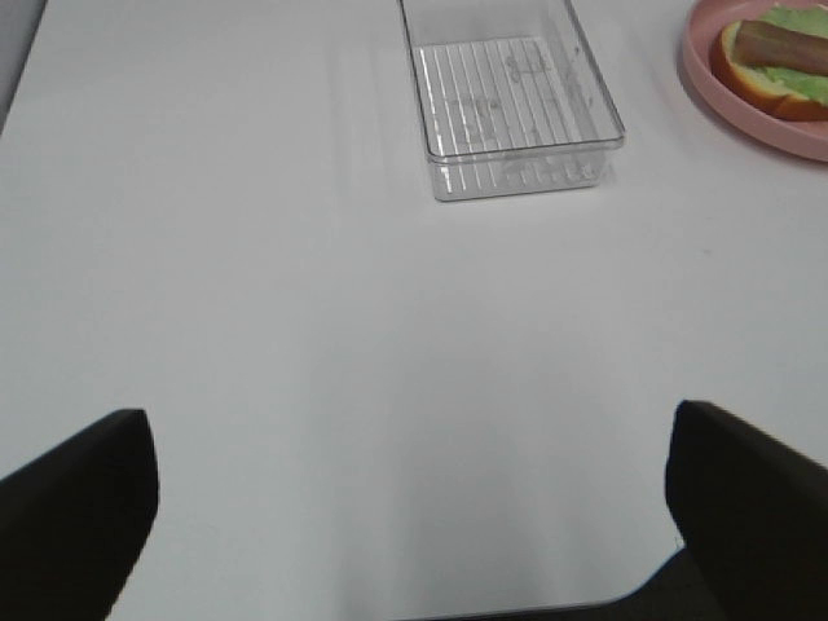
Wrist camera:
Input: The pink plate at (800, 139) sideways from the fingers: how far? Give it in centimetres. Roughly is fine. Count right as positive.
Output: 28
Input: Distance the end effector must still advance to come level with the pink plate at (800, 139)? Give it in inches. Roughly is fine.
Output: 14
